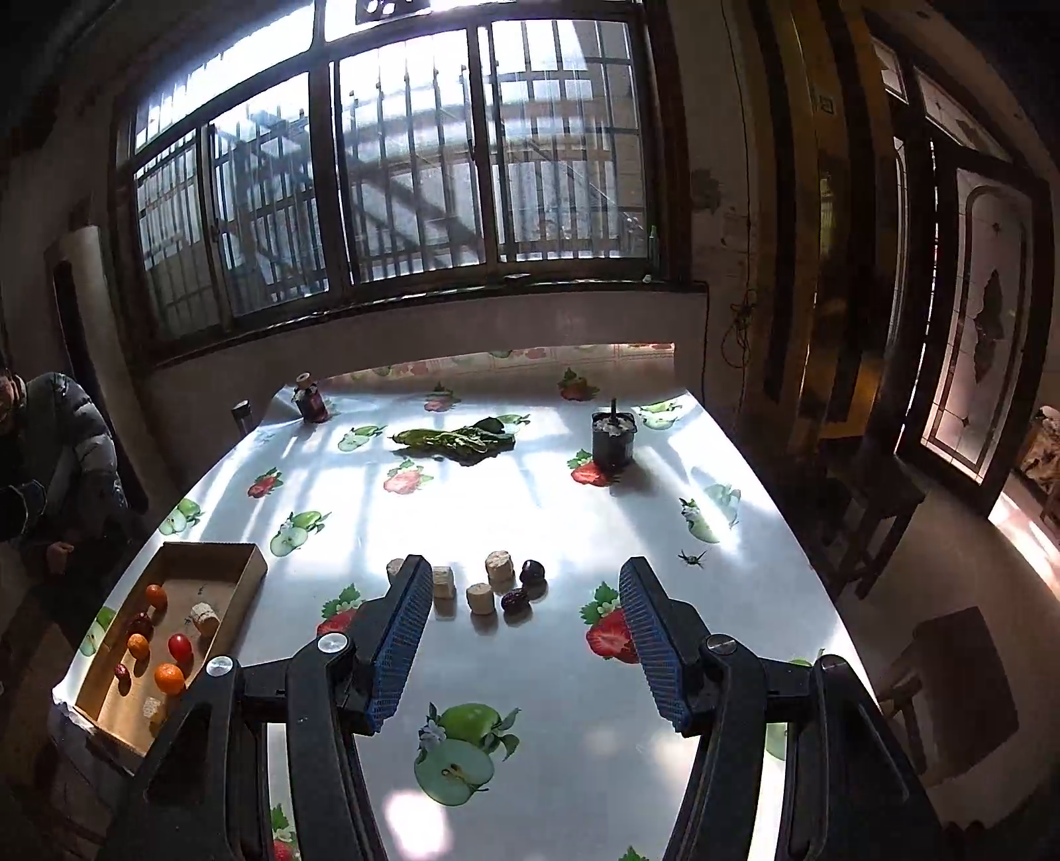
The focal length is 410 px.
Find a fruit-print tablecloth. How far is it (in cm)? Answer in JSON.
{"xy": [530, 716], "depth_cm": 27.2}
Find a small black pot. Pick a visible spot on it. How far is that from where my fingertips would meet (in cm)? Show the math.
Where the fingertips would meet: pixel (527, 569), depth ≈ 12.9 cm
Small black pot: pixel (613, 438), depth ≈ 52.2 cm
Ahead = object depth − fingertip depth = 52.2 − 12.9 = 39.3 cm
Right of the fingertips ≈ 11.6 cm
Down from the fingertips ≈ -6.2 cm
Distance = √(ahead² + right² + down²) = √(39.3² + 11.6² + (-6.2)²) = 41.4 cm
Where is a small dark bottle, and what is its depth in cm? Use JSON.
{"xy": [312, 401], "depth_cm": 77.0}
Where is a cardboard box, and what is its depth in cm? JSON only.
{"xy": [219, 563], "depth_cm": 41.4}
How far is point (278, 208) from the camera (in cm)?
122.0
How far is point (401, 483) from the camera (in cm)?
55.8
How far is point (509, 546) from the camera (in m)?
0.44
